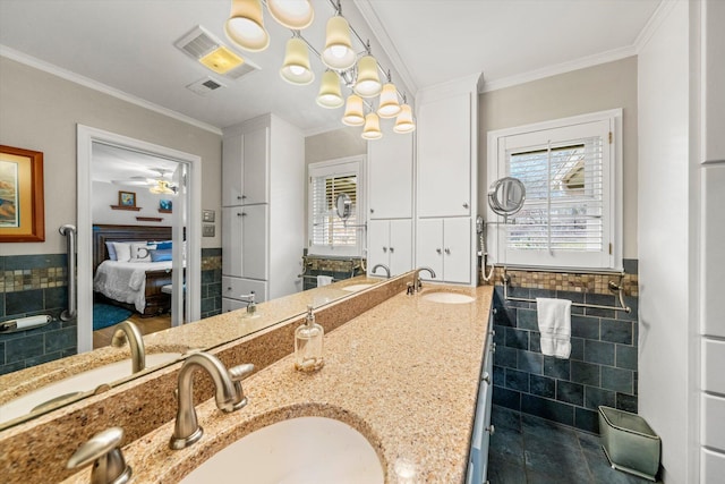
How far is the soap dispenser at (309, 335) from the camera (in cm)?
76.5
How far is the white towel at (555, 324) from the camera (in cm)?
166.4
